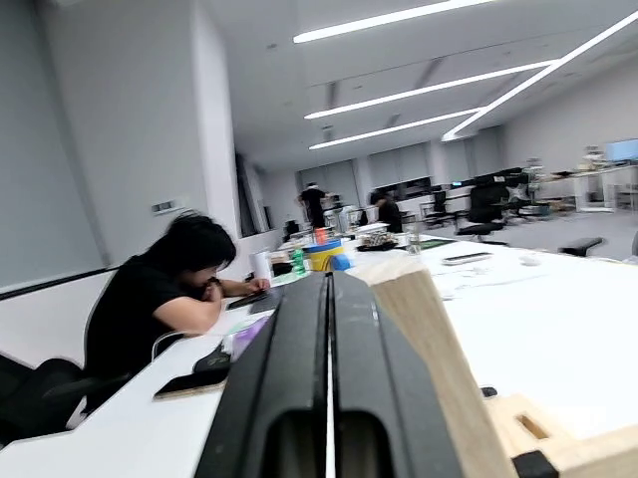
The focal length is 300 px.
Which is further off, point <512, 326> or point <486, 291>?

point <486, 291>

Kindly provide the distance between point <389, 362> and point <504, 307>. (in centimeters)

66.9

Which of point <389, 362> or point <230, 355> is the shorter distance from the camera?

point <389, 362>

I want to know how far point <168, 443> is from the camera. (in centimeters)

42.1

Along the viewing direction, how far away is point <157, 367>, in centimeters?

70.3

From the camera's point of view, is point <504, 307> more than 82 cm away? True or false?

false

